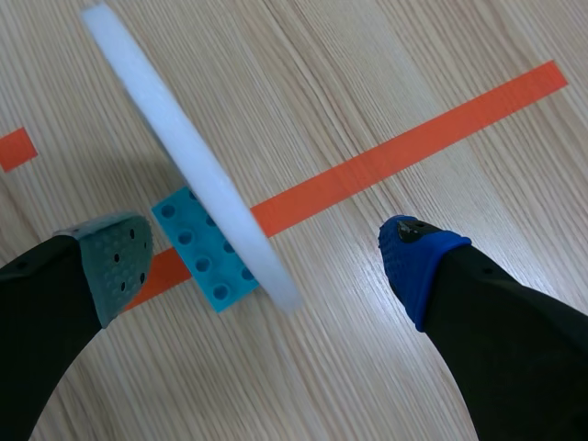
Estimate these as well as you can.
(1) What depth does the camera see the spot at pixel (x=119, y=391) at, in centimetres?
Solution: 18 centimetres.
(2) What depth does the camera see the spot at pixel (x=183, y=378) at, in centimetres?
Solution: 19 centimetres.
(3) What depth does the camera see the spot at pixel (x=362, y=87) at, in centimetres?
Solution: 23 centimetres.
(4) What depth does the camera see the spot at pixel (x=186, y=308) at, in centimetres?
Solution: 19 centimetres.
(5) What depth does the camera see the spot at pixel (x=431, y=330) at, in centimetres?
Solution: 10 centimetres.
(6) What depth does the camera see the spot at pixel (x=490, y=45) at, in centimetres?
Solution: 24 centimetres.
